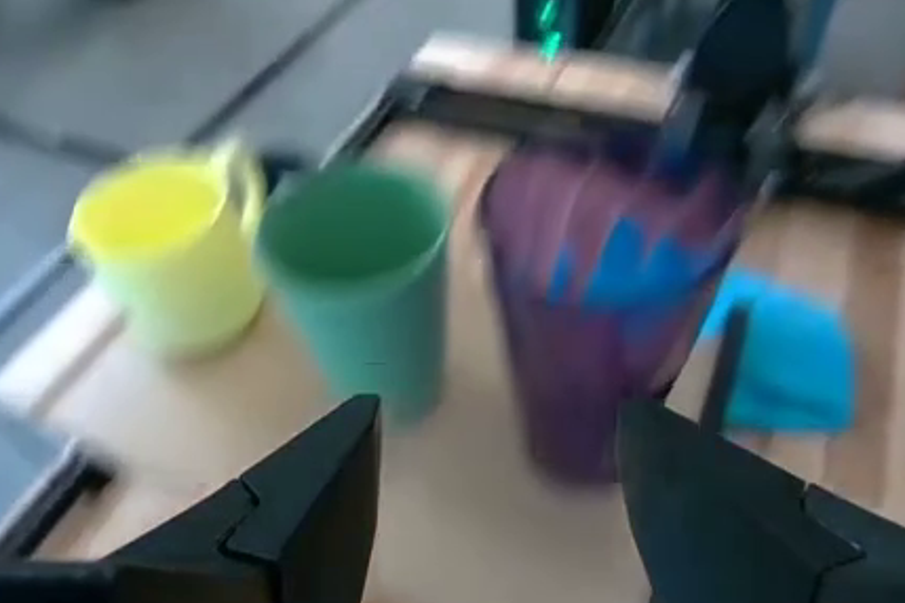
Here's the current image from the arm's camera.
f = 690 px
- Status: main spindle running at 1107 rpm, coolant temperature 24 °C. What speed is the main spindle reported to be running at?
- The main spindle is running at 1107 rpm.
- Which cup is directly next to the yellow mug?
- the green cup
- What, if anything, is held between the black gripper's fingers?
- nothing
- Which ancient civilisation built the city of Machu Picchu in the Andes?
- Machu Picchu was built by the Inca in the 15th century.
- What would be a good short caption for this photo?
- Colourful cups in front of a robot gripper
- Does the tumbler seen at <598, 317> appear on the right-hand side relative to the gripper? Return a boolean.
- true
